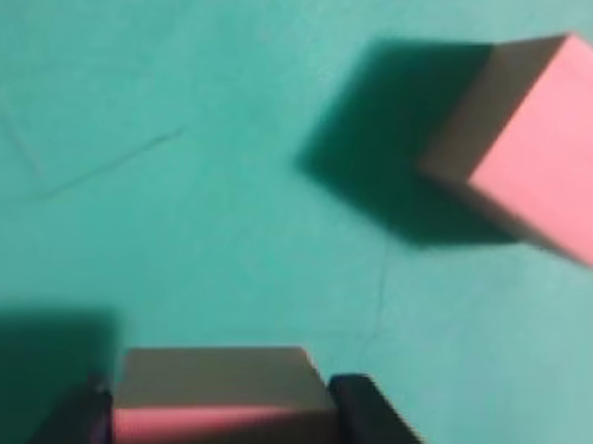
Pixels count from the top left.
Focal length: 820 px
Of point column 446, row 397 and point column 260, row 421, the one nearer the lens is point column 260, row 421.
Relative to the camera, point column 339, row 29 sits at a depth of 16 centimetres.
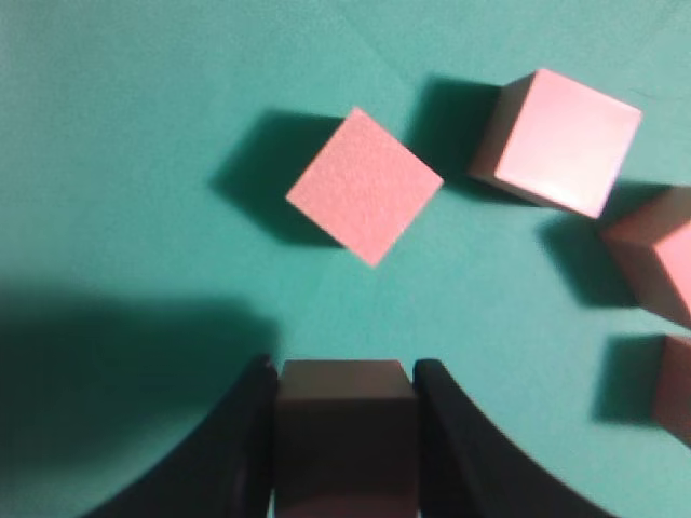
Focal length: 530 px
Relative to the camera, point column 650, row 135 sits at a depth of 17 centimetres.
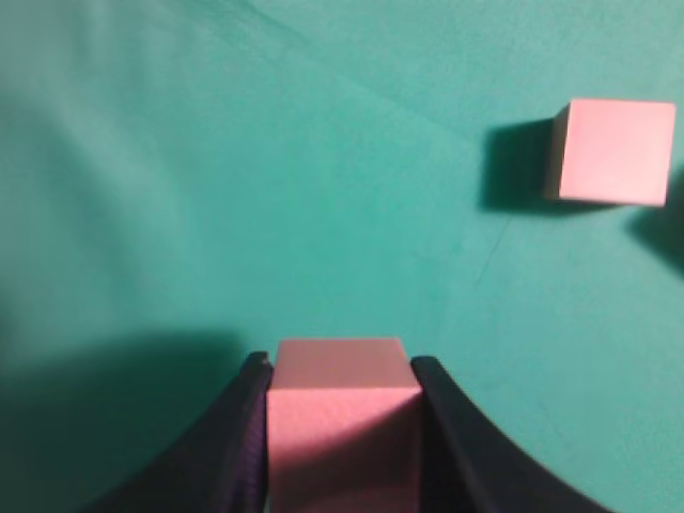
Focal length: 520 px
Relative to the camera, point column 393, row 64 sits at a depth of 21 centimetres.
